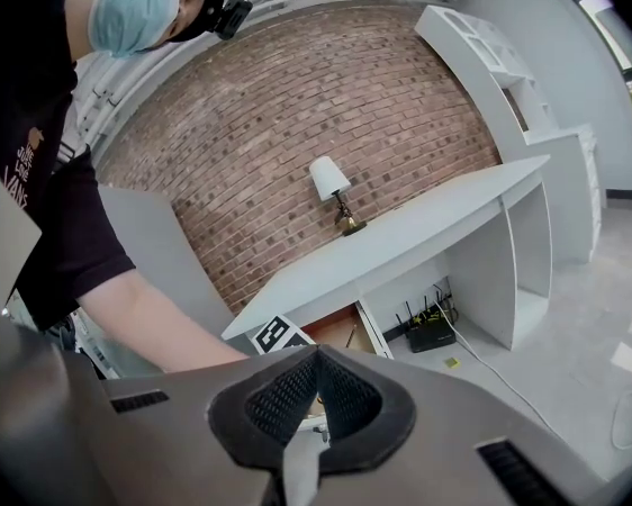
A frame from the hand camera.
> Depth estimate for the drawer near 340,331, please.
517 millimetres
> Which is nearest the camera out of pixel 452,256 and pixel 415,241?
pixel 415,241
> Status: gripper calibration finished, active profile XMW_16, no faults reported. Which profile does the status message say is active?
XMW_16
> Need depth of pixel 170,236 from the camera.
755 millimetres
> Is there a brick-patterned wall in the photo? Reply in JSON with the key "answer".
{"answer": "yes"}
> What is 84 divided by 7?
12
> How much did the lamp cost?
Can't tell from the photo
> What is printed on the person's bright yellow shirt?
The person's shirt is not bright yellow; it is dark with light-coloured lettering.
> Quick one: depth of the router near 432,333?
787 millimetres
